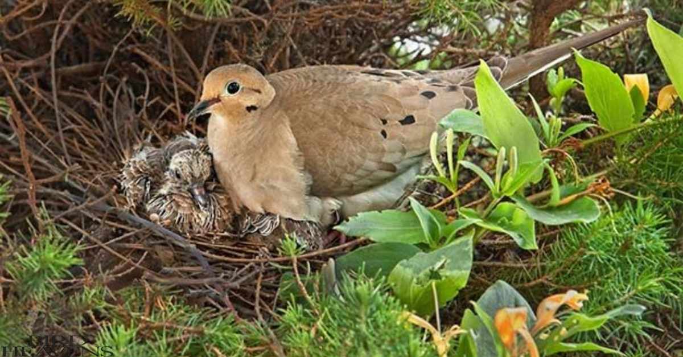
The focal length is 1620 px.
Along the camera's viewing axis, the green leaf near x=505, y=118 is 80.1 centimeters out.
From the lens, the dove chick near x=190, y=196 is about 96.2 centimeters away.
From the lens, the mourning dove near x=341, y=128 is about 95.6 centimeters away.
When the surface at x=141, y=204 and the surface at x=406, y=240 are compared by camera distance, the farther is the surface at x=141, y=204.
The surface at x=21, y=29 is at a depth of 99.0 centimeters.
